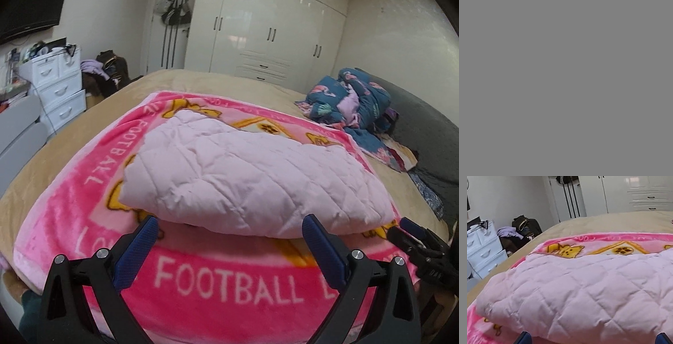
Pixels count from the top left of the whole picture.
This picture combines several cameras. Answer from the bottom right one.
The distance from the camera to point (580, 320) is 22.6 cm.
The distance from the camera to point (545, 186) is 341.1 cm.
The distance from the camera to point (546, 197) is 346.6 cm.
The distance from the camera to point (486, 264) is 154.9 cm.
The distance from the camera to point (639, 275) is 26.6 cm.
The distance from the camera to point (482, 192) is 184.0 cm.
